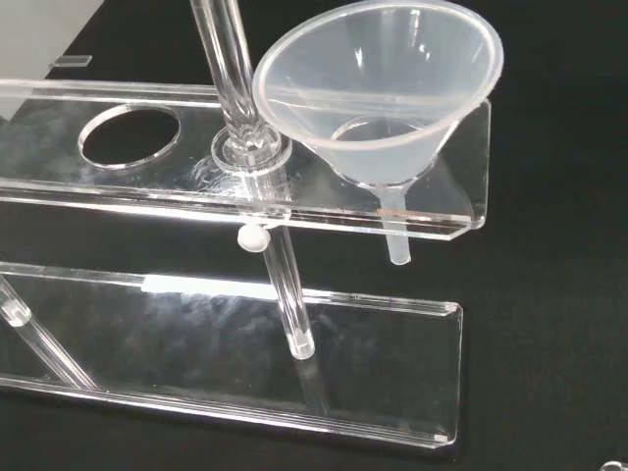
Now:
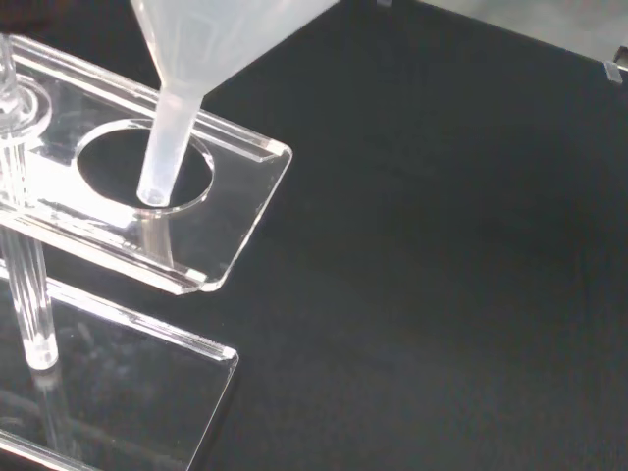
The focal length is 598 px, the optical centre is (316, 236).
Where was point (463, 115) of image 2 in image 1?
[589, 28]
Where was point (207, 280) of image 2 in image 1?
[472, 219]
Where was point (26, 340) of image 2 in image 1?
[289, 335]
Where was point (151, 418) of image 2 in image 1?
[408, 376]
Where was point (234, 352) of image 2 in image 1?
[455, 305]
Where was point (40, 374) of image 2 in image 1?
[304, 363]
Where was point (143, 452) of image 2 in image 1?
[414, 405]
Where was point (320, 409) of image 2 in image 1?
[555, 335]
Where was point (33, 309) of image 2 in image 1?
[292, 308]
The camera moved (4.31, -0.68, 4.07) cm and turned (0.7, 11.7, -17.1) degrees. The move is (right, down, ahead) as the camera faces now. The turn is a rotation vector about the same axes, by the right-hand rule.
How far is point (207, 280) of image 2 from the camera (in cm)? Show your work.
Match in image 1: (472, 219)
Lens distortion: small
With the camera's turn undone = (472, 219) rotated by (-0.7, -11.7, 17.1) degrees = (345, 254)
Shift in x = 345 - 207 = 138 px
Pixels from centre = 345 - 316 = 29 px
Depth = (focal length × move right - pixels from centre × move ahead) / shift = (598 × 4.31 - 29 × 4.07) / 138 = (2577.38 - 118.03) / 138 = 2459.35 / 138 = 17.8 cm
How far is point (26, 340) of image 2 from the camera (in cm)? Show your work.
Match in image 1: (289, 335)
Lens distortion: small
With the camera's turn undone = (289, 335) rotated by (-0.7, -11.7, 17.1) degrees = (135, 315)
Shift in x = 135 - 26 = 109 px
Pixels from centre = 135 - 316 = -181 px
Depth = (focal length × move right - pixels from centre × move ahead) / shift = (598 × 4.31 - (-181) × 4.07) / 109 = (2577.38 - (-736.67)) / 109 = 3314.05 / 109 = 30.4 cm
